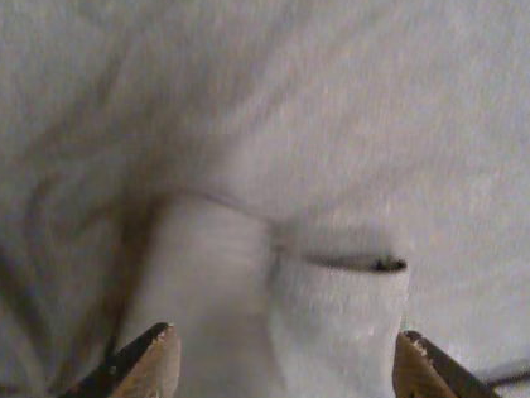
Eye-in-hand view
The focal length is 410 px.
> Left or right of the claw is the grey garment at pixel (432, 118)?
A: left B: right
B: right
> Looking down the gripper's axis, how far ahead of the tips is the grey garment at pixel (432, 118)?
A: 0.22 m B: 0.12 m
B: 0.12 m
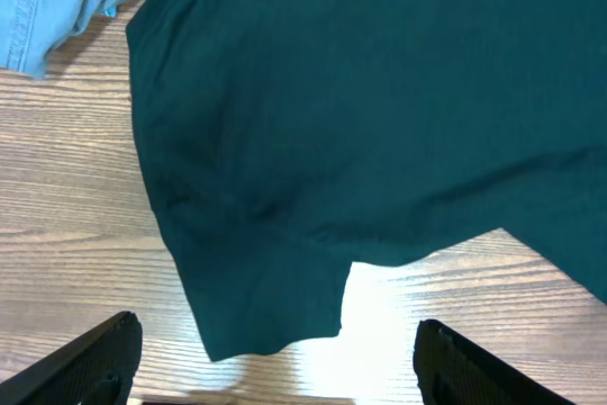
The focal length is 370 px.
> Left or right of the claw is the blue garment at pixel (7, 32)?
A: left B: right
A: left
> Looking down the gripper's axis, how far ahead of the tips is the dark garment at pixel (367, 129)?
A: 0.07 m B: 0.13 m C: 0.26 m
C: 0.26 m
